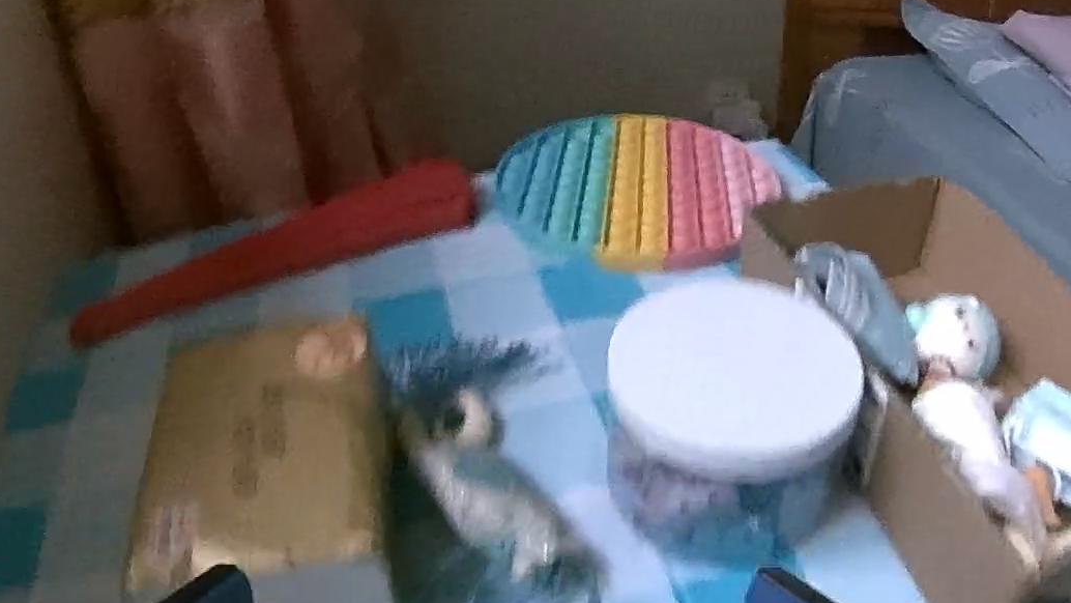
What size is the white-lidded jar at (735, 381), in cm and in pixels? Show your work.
True size: about 11.1 cm
Edges: (735, 280), (735, 561)
Size in the image = 561 - 280 = 281 px
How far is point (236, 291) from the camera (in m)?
0.45
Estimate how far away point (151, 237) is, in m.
0.64
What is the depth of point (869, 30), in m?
0.97
